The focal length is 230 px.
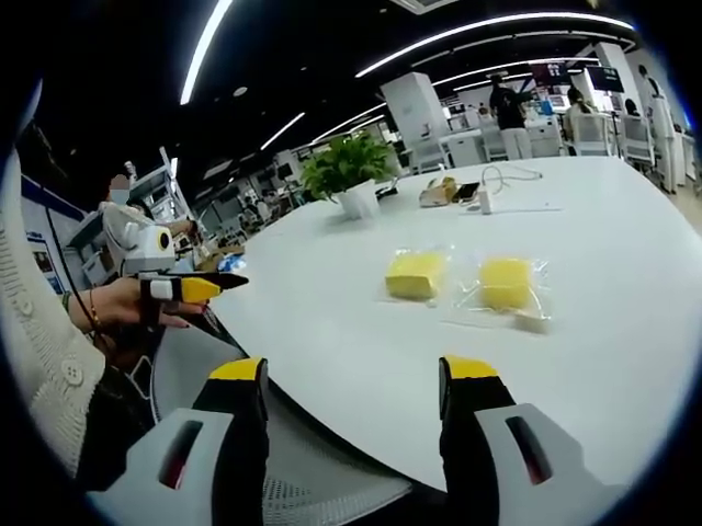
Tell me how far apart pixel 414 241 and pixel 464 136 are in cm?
295.0

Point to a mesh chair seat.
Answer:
(296,487)

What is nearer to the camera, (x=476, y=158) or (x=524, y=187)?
(x=524, y=187)

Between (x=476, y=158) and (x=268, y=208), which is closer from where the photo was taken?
(x=476, y=158)

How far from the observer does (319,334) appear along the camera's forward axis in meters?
0.391

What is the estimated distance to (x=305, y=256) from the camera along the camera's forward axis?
2.566ft

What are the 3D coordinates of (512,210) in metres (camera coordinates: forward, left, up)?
(0.468, -0.400, 0.122)

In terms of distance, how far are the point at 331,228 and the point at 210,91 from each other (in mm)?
3202

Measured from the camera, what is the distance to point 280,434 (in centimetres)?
22.9

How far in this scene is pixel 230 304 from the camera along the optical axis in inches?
27.48

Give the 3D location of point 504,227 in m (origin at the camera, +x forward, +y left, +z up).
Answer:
(0.428, -0.335, 0.071)

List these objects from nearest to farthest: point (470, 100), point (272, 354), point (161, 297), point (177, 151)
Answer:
point (161, 297), point (272, 354), point (177, 151), point (470, 100)

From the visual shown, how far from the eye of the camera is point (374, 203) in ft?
2.963

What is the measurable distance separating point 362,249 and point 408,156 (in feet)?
11.234

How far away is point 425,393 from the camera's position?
8.58 inches

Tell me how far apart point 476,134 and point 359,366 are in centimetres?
341.1

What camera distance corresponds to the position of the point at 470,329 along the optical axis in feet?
0.877

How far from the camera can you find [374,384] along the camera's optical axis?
0.259 metres
